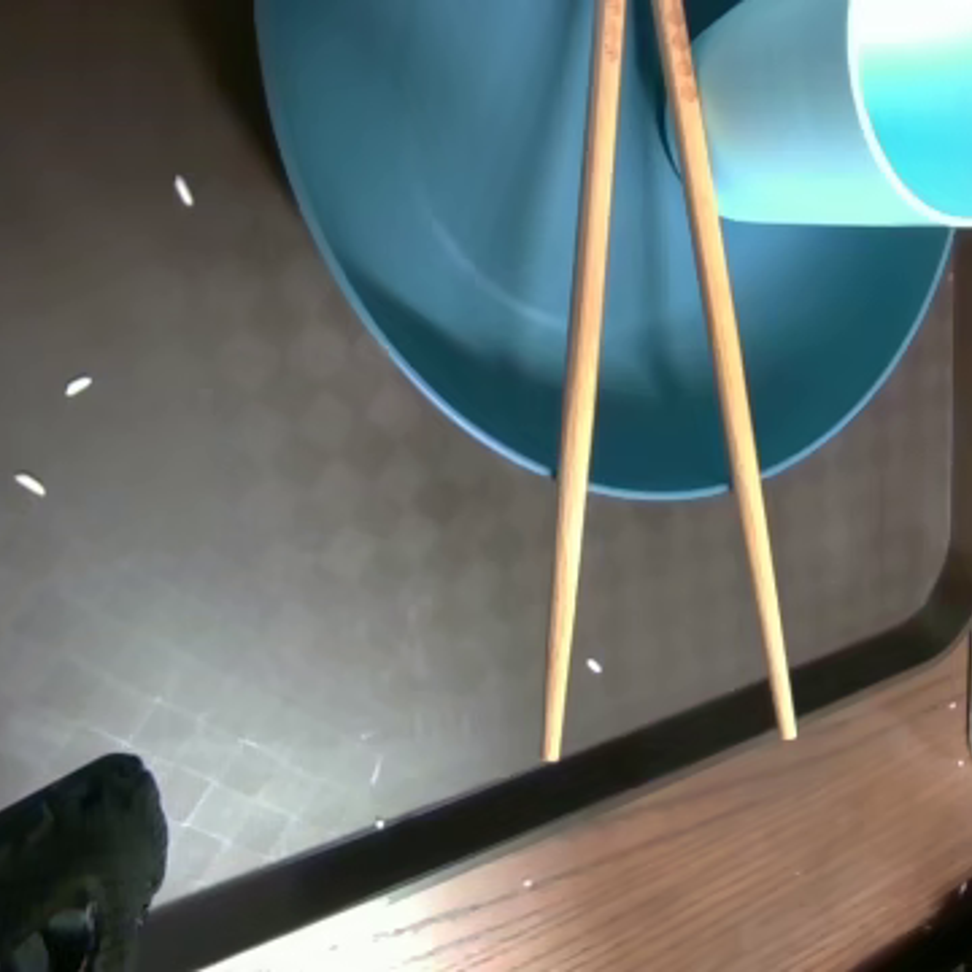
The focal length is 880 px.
How big is the sideways gap from the hand to the light blue cup at (889, 103), and which way? A rough figure will do. Spell it out. Answer: Right by four inches.
gap between jaw tips and the blue plate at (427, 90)? A rough figure will do. Spell it out. Answer: Seven inches.
Could you estimate how far the light blue cup at (889, 103) is from the camera? A rough figure will do. Spell it out. Answer: Ten inches.
Up or down in the image to point at the light blue cup at (889, 103)? Answer: Up.
